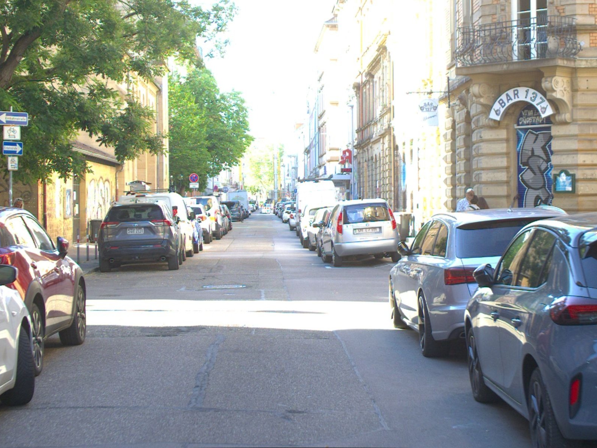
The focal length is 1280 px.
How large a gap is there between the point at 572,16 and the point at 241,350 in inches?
740

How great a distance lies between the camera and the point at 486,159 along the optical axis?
1271 inches

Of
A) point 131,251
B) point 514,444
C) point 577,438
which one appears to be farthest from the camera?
point 131,251

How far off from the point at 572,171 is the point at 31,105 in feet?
41.1

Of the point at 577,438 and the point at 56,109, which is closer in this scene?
the point at 577,438

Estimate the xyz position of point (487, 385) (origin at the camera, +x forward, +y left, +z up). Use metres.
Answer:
(9.89, -1.46, -1.24)

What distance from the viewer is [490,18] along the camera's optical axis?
31.8 m

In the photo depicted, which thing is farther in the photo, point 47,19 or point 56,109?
point 56,109

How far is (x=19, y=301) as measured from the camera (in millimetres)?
9382

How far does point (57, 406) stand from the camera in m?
9.71

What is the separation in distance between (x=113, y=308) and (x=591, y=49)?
15341 millimetres

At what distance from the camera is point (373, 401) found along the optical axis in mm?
9905

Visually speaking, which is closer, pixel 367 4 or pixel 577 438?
pixel 577 438

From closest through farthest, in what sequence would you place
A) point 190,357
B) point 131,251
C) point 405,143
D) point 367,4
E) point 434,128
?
point 190,357
point 131,251
point 434,128
point 405,143
point 367,4

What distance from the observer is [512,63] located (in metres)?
29.7

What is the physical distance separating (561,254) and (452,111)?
2760cm

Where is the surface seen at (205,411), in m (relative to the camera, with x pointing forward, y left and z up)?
(9.15, 0.67, -1.33)

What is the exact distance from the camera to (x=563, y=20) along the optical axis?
29667 millimetres

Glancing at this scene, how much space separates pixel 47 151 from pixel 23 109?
2.02 metres

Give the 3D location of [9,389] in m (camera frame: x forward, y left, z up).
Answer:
(8.74, 1.97, -1.12)

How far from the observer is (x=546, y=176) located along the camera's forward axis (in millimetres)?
30711

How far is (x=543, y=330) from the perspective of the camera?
728 centimetres

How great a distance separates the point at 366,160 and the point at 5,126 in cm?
4783
